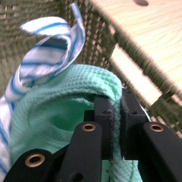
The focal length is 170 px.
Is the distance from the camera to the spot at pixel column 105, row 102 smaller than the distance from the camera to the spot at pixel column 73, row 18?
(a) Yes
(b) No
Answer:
a
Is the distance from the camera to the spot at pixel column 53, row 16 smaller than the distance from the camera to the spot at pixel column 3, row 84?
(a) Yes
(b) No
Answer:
b
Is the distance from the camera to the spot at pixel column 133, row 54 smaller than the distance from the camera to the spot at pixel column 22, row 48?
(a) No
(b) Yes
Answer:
b
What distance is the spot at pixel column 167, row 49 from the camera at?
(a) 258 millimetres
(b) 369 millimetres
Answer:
b
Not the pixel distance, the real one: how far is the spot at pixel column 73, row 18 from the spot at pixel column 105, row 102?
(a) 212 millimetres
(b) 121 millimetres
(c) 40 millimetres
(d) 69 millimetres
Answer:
a
